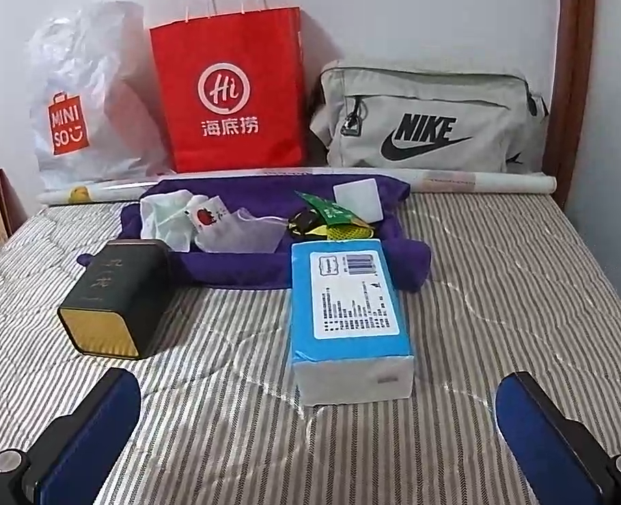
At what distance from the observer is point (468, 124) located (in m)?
0.588

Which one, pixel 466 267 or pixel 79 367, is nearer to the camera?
pixel 79 367

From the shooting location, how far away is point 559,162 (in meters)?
0.716

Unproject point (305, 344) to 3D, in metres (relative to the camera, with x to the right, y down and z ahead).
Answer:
(-0.004, 0.067, 0.302)

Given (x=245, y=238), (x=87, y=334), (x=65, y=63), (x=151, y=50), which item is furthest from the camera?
(x=151, y=50)

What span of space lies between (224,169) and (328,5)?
338mm

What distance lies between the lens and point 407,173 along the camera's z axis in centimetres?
60.4

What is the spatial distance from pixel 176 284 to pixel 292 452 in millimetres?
243

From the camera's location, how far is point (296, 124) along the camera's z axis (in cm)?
65.2

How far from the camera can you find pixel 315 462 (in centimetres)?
28.3

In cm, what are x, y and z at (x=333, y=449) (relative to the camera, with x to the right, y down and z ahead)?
(1.7, 14.7, 29.0)

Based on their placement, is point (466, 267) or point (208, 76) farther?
point (208, 76)

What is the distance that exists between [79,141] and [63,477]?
676mm

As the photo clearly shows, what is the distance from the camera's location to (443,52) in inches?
26.07

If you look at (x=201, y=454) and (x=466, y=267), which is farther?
(x=466, y=267)

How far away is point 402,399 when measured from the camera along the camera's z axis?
1.051 ft

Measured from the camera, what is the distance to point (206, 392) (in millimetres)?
338

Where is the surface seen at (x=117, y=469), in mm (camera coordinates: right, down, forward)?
(-153, 170, 275)

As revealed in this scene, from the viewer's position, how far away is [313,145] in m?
0.714

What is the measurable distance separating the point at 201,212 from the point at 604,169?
65.4 cm

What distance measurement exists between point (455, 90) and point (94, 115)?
22.50 inches

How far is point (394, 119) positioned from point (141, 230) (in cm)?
39.6

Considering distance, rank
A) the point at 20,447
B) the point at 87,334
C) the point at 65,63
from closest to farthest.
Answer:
1. the point at 20,447
2. the point at 87,334
3. the point at 65,63
